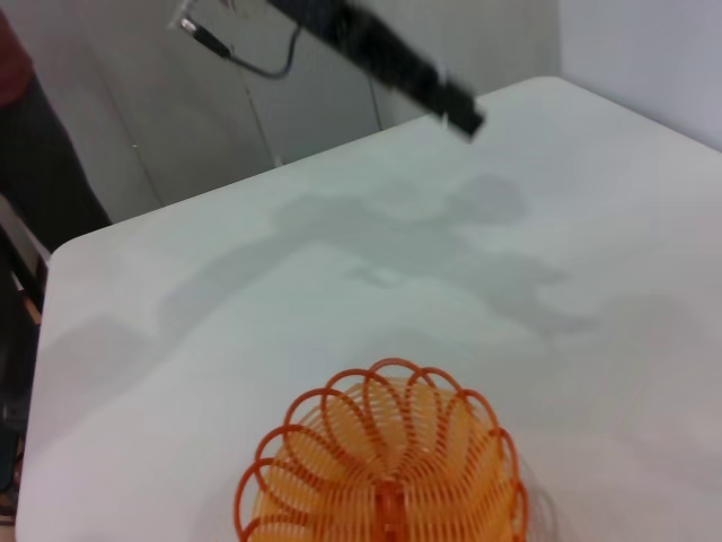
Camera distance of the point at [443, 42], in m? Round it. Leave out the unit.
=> 1.38
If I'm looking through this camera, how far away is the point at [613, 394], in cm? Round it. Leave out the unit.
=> 42
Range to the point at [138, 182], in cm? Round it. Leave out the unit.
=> 189
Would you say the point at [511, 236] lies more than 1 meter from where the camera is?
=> nope
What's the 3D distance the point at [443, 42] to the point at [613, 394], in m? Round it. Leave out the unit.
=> 1.10
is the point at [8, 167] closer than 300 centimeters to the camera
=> yep
